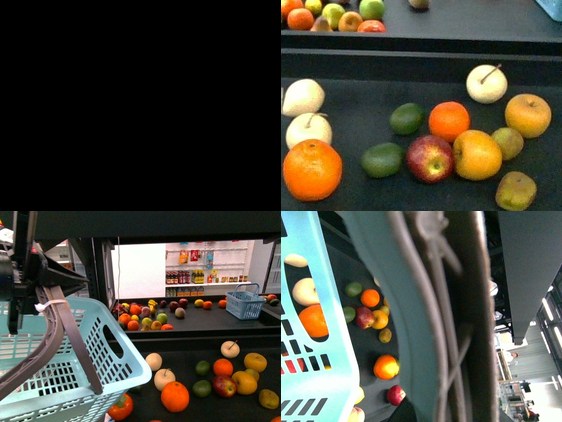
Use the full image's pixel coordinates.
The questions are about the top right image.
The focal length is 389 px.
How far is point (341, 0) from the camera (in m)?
1.58
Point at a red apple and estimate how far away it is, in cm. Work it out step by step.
Location: (430, 159)
Opposite edges: (420, 137), (441, 179)
Apparent span = sqrt((441 - 420)**2 + (179 - 137)**2) = 47 px
Real span ~ 8.1 cm
Depth = focal length * real span / apparent span = 389 * 8.1 / 47 = 67.0 cm
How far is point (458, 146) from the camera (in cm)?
70.2
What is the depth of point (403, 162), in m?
0.72
